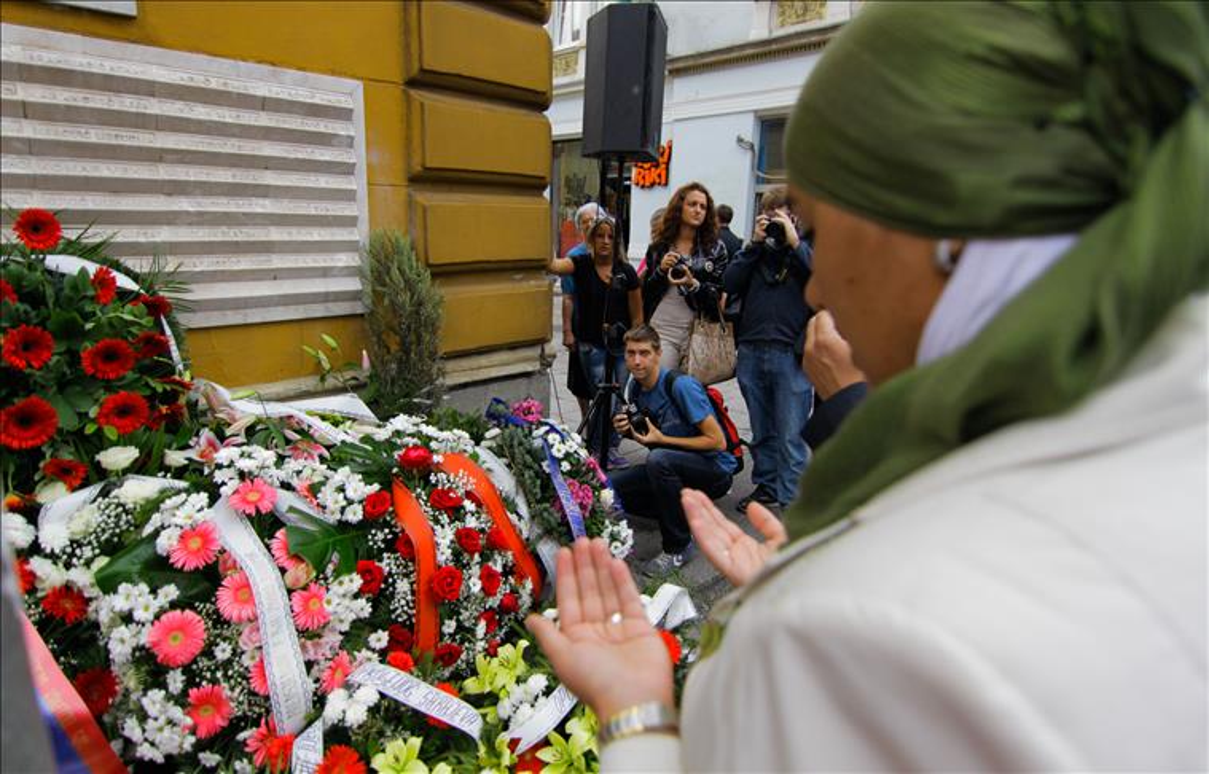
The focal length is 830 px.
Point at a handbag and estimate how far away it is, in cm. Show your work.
Location: (709, 351)
Edges: (708, 384), (709, 319)
Size in the image = √((709 − 708)² + (384 − 319)²) = 65 px
Actual size ≈ 28.1 cm
Distance = focal length × actual size ÷ size in the image = 830 × 28.1 ÷ 65 = 358.8 cm
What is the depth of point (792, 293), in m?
3.078
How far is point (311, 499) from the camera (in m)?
1.469
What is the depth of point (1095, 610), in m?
0.660
